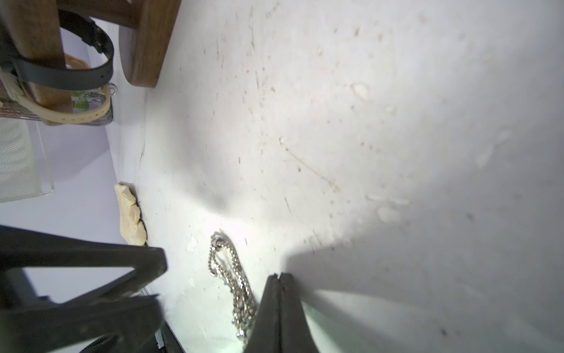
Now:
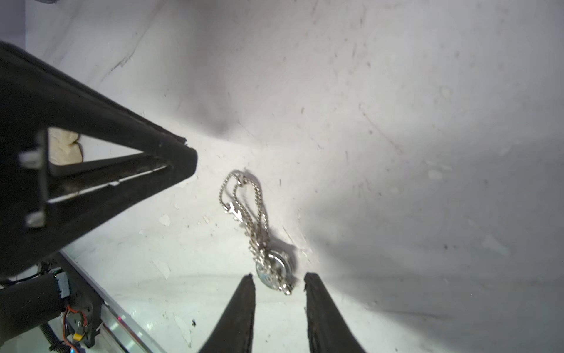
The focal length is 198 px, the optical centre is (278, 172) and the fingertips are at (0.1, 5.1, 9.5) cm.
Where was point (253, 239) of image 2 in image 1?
[242, 306]
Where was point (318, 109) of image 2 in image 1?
[250, 155]
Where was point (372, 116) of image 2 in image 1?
[295, 149]
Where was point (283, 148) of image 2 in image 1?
[237, 204]
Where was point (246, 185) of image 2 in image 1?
[222, 249]
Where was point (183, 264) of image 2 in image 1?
[210, 325]
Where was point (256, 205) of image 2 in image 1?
[233, 269]
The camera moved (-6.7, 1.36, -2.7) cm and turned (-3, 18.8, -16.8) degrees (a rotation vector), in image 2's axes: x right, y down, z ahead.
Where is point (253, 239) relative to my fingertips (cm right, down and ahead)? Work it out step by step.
Same point in image 1: (242, 306)
Lens distortion: small
Without the rotation = (242, 306) rotated by (3, -18.8, 16.8) degrees = (128, 283)
Shift in x = 128 − 253 = -125 px
Pixels from centre = 128 − 278 = -150 px
Depth = (focal length × move right − pixels from centre × move ahead) / shift = (198 × (-6.7) − (-150) × (-2.7)) / (-125) = (-1326.6 − 405) / (-125) = -1731.6 / (-125) = 13.9 cm
Right of the camera ≈ -1.7 cm
Down from the camera ≈ 4.4 cm
Offset = (right, down, depth) − fingertips = (-1.7, 4.4, 13.9) − (0.1, 5.1, 9.5) = (-1.8, -0.7, 4.4) cm
Between the fingers? no
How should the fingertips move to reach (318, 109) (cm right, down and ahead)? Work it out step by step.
Same point in image 1: (250, 155)
Lens distortion: small
Without the rotation = (250, 155) rotated by (3, -18.8, 16.8) degrees = (187, 124)
Shift in x = 187 − 318 = -131 px
Pixels from centre = 187 − 278 = -91 px
Depth = (focal length × move right − pixels from centre × move ahead) / shift = (198 × (-6.7) − (-91) × (-2.7)) / (-131) = (-1326.6 − 245.7) / (-131) = -1572.3 / (-131) = 12.0 cm
Right of the camera ≈ 2.5 cm
Down from the camera ≈ -3.6 cm
Offset = (right, down, depth) − fingertips = (2.5, -3.6, 12.0) − (0.1, 5.1, 9.5) = (2.4, -8.7, 2.5) cm
Between the fingers? no
